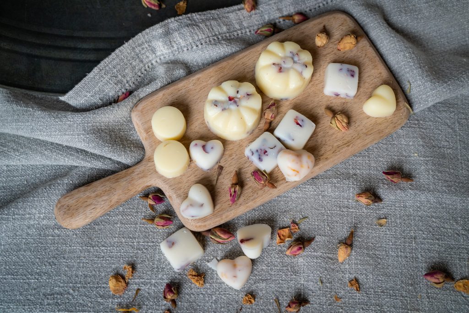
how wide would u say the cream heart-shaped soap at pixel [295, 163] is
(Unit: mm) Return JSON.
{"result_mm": 28}

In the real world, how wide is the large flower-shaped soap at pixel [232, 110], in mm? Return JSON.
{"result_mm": 47}

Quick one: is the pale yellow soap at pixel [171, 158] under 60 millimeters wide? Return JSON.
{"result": true}

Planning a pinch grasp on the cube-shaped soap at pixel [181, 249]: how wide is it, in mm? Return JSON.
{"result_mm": 28}

